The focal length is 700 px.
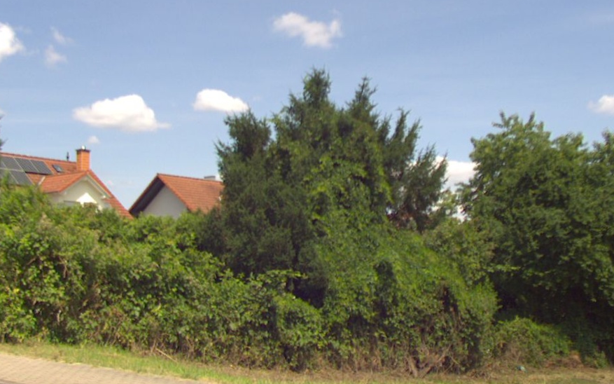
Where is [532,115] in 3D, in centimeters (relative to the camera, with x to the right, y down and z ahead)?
(944, -307, 3050)

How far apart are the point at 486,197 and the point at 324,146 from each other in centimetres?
984

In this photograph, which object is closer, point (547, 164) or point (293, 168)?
point (293, 168)

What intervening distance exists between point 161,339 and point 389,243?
7.16 meters

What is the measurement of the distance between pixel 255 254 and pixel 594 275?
12.1m

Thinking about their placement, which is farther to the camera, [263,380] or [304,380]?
[304,380]

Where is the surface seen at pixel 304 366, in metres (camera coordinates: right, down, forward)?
(-0.07, 4.03, 16.34)

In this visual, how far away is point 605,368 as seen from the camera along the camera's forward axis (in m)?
24.2

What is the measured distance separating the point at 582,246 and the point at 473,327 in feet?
17.6

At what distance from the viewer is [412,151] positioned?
2212 cm

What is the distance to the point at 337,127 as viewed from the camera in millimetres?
19407

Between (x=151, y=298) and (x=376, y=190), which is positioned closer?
(x=151, y=298)

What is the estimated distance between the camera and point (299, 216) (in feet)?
56.5

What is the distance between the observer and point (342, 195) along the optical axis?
18.9 meters

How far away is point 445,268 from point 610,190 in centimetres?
715

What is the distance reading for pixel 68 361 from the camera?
10.0 meters

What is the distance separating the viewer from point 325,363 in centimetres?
1673

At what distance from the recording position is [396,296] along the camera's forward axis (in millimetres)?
17935

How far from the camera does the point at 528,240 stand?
957 inches

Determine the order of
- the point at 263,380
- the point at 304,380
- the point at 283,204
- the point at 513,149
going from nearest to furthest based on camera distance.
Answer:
the point at 263,380
the point at 304,380
the point at 283,204
the point at 513,149

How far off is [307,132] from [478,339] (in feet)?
24.4

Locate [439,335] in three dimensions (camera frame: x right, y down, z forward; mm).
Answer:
(3558, 3751, 18826)

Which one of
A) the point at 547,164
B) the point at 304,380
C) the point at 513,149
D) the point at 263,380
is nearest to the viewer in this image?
the point at 263,380
